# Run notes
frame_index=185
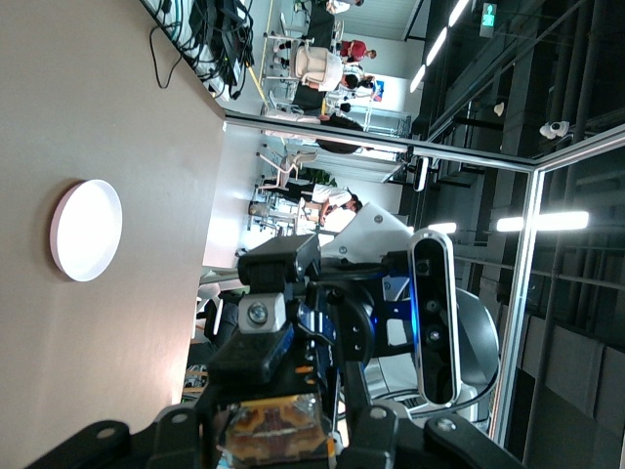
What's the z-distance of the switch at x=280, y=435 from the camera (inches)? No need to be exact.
5 in.
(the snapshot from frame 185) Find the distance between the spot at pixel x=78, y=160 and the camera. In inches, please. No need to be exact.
25 in.
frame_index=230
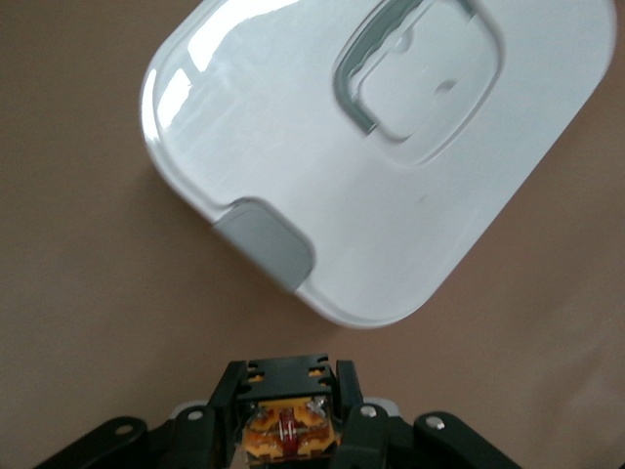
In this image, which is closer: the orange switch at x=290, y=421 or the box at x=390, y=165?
The orange switch.
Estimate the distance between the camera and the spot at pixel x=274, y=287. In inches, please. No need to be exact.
16 in.
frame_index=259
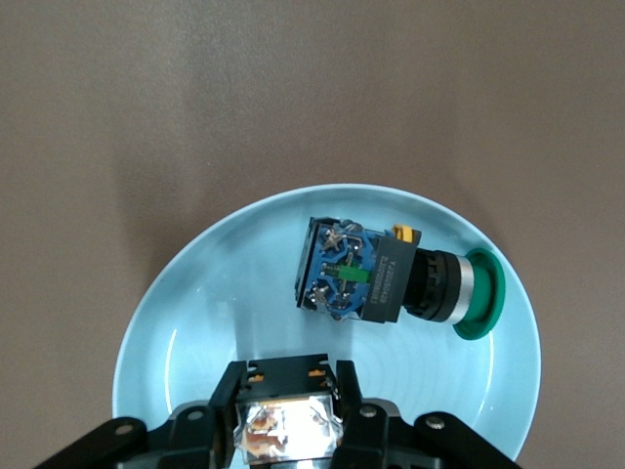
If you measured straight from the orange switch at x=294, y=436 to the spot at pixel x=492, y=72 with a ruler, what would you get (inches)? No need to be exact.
7 in.
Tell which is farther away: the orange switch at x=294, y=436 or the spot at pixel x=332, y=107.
The spot at pixel x=332, y=107.
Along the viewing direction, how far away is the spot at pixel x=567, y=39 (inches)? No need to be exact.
6 in.
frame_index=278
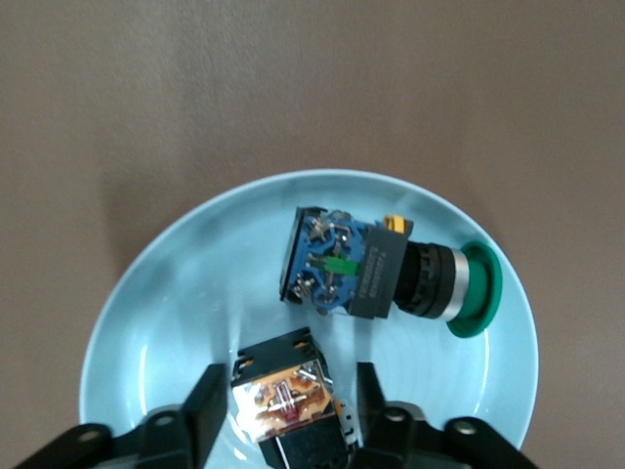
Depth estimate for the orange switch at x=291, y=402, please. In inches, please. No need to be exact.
5 in.
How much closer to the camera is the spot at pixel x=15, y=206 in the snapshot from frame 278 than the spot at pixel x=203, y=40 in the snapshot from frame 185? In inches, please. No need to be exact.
33 in.
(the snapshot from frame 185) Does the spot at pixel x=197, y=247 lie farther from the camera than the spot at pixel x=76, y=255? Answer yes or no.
Yes.
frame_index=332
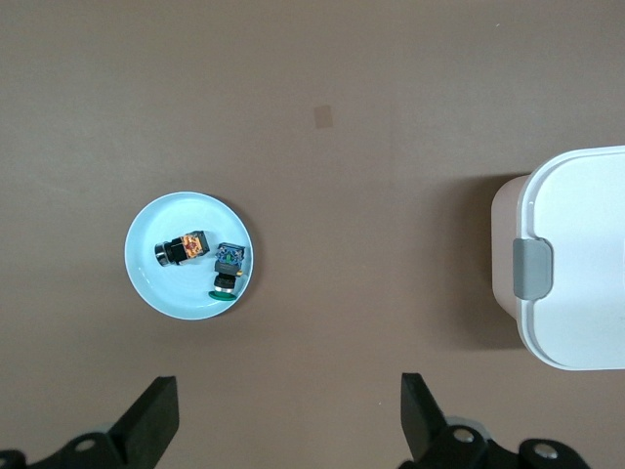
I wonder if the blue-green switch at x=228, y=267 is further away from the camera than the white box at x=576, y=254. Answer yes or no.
Yes.
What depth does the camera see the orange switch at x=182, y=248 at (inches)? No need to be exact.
21 in.
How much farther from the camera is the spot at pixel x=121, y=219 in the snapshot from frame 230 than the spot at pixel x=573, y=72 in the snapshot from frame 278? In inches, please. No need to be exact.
7 in.
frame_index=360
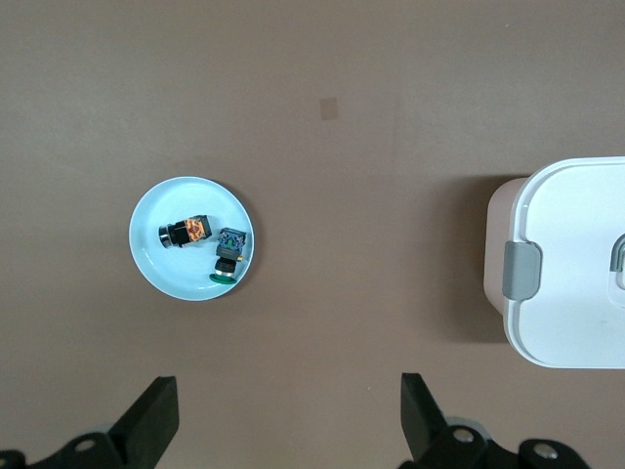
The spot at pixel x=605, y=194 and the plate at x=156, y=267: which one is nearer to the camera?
The spot at pixel x=605, y=194.
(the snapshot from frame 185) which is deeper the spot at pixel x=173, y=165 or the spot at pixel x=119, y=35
The spot at pixel x=173, y=165.
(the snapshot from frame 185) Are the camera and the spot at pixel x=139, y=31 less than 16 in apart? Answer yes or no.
No.
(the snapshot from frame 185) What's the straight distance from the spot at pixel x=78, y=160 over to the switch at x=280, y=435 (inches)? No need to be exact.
27 in.
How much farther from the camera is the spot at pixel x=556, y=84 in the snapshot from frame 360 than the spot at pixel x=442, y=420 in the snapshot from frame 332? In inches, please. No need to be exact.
16 in.
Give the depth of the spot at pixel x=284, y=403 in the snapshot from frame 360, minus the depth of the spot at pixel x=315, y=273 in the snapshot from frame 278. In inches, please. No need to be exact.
19 in.
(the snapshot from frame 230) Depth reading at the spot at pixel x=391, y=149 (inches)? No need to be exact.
10 in.
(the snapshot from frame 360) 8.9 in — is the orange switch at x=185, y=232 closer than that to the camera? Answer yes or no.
No.
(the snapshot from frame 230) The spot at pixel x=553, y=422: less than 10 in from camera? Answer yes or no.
No.
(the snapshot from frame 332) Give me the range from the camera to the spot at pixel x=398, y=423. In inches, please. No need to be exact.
23 in.
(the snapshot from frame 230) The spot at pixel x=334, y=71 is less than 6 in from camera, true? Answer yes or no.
No.
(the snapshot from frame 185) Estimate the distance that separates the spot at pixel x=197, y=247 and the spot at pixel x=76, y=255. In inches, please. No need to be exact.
26 in.
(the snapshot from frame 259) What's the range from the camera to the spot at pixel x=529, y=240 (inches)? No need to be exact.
7 in.
